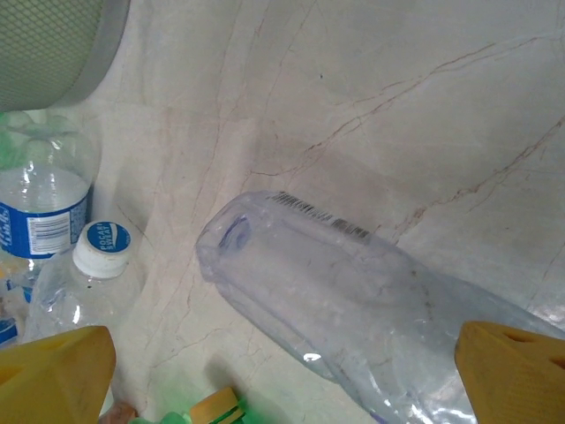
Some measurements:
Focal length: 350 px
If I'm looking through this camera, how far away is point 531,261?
4.8 in

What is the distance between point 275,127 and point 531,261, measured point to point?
4.5 in

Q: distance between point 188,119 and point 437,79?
5.0 in

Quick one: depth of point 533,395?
2.6 in

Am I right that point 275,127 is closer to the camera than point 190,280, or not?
yes

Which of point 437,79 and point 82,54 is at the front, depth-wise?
point 437,79

